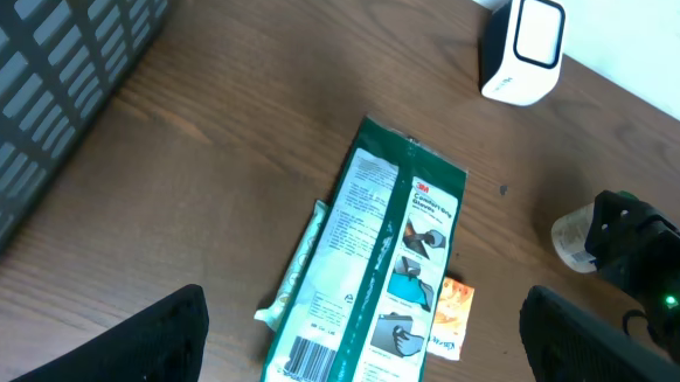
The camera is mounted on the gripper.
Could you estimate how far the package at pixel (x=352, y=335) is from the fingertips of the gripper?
Close to 0.254 meters.
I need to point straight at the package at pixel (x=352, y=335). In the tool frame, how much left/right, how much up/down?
Move 0.007 meters left and 0.197 meters down.
